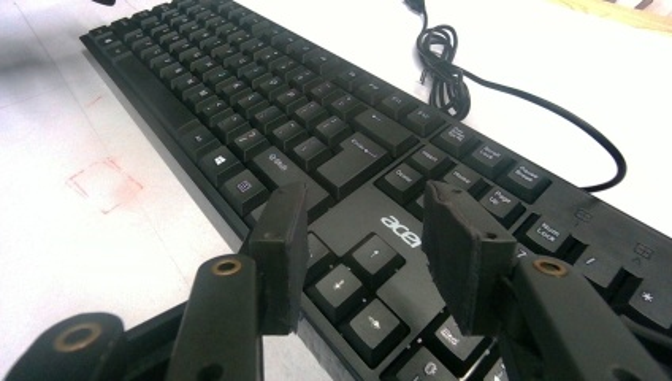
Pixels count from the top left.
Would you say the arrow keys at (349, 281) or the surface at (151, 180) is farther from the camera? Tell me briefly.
Farther: the surface at (151, 180)
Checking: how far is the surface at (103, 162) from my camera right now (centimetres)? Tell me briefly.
The camera is 20.7cm from the surface at (103, 162).
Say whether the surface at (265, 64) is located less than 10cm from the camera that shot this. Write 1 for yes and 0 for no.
0
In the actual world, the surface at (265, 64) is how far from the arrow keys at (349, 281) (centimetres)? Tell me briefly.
Somewhere around 16.7cm.
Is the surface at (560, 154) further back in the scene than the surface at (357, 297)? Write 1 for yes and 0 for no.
1
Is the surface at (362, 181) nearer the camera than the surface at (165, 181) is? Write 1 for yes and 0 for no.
1
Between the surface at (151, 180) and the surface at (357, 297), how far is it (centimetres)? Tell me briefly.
It comes to 14.0cm.
